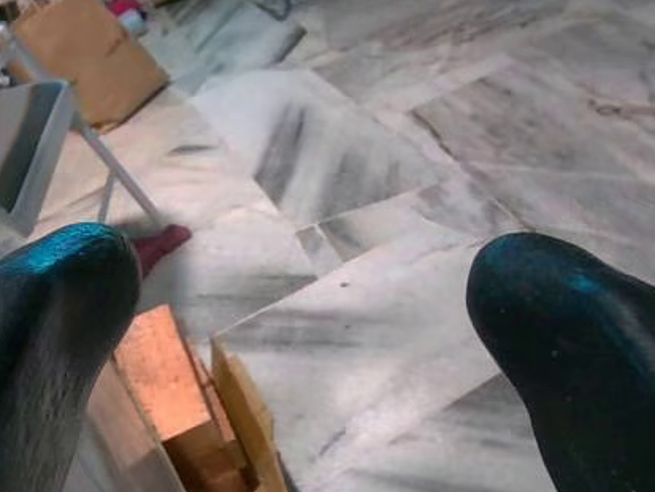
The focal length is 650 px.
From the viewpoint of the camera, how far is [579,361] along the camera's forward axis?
0.261 feet

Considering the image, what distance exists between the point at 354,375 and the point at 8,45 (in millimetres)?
746

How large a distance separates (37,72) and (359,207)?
2.019 feet

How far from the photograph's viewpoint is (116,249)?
0.092m

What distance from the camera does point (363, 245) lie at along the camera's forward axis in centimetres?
115.9

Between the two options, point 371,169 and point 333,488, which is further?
point 371,169

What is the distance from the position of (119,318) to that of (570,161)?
125.1cm

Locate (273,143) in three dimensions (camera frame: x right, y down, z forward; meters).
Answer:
(-0.122, -0.227, 1.417)

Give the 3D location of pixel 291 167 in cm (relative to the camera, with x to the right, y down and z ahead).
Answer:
(-7.9, -16.5, 134.7)

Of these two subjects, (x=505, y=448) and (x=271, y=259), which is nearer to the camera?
(x=505, y=448)

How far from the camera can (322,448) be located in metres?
0.901

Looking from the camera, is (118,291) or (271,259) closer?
(118,291)

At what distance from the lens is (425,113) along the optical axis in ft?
4.639

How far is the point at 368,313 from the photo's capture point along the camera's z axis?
1051mm

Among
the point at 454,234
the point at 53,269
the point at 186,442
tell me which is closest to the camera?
the point at 53,269

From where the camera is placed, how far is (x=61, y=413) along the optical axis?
0.246 feet

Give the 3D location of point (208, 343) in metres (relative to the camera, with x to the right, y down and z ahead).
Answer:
(-0.197, 0.160, 1.049)

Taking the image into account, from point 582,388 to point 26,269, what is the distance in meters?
0.068

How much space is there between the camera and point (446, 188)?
1.234 meters

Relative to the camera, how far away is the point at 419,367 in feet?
3.181

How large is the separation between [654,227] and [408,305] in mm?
421

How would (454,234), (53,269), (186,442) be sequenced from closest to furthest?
(53,269) → (186,442) → (454,234)

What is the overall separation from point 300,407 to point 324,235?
351 millimetres
